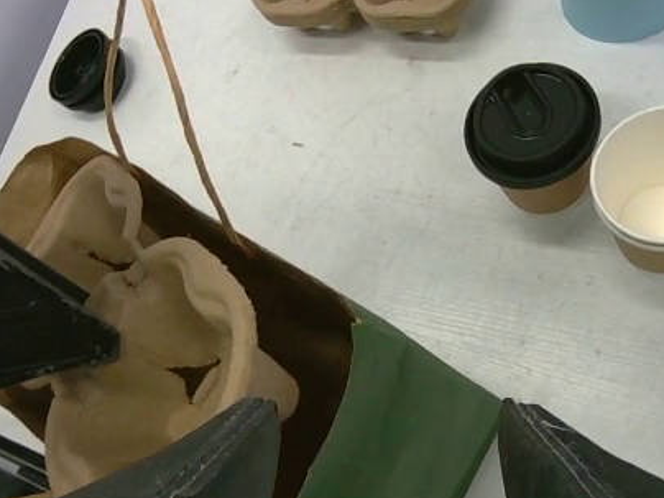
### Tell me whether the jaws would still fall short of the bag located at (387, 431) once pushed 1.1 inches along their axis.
Yes.

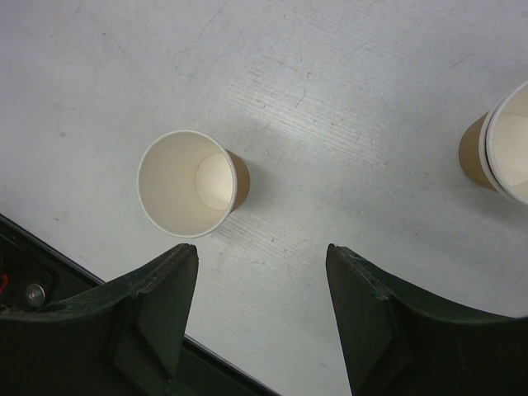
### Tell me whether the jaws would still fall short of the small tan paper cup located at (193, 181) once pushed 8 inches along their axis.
No.

